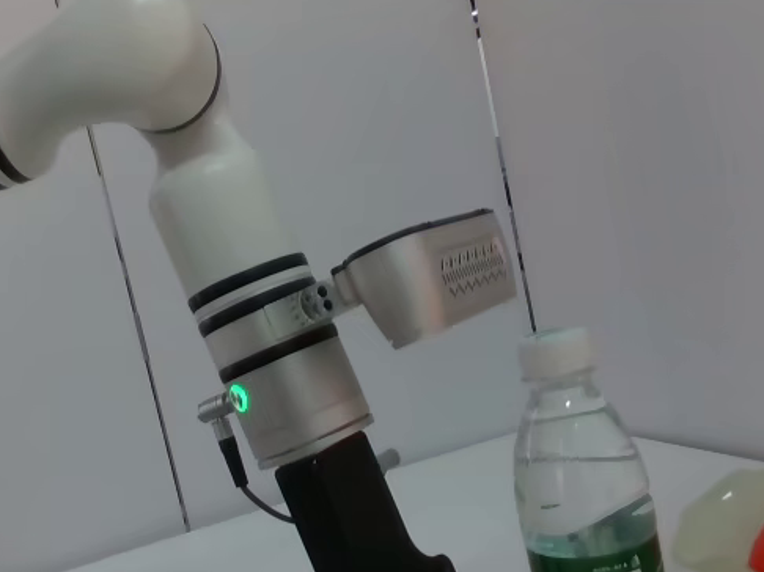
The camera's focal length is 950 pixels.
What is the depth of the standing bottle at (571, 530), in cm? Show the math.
Physical size ≈ 5.8 cm
Opposite edges: (524, 540), (655, 513)
Apparent size = √((655 - 524)² + (540 - 513)²) = 134 px
Depth = focal length · physical size / apparent size = 950 · 5.8 / 134 = 41.1 cm
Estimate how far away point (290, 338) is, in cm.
38.7
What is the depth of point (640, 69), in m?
0.775
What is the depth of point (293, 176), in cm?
90.7
